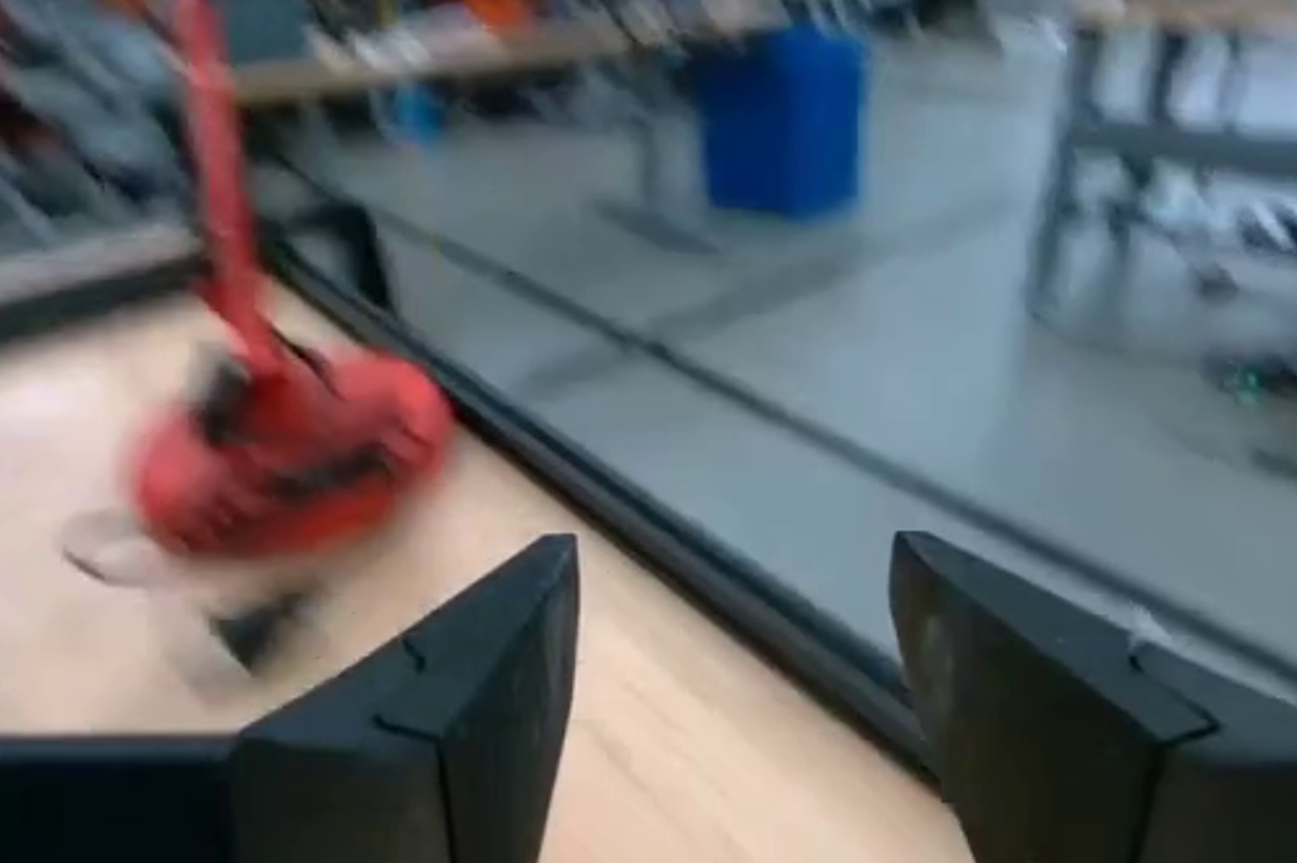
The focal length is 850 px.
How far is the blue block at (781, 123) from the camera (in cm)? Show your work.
Actual size ~ 61.2 cm
Opposite edges: (781, 35), (781, 213)
Size in pixels = 213 - 35 = 178 px
Distance from the camera = focal length * actual size / size in pixels = 850 * 61.2 / 178 = 292.2 cm
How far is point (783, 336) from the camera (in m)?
2.439
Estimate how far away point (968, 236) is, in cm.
302.7
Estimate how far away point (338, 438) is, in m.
0.365
